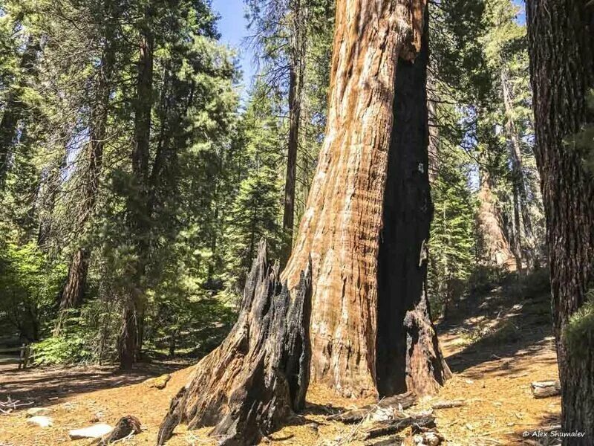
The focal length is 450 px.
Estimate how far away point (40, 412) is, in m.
5.691
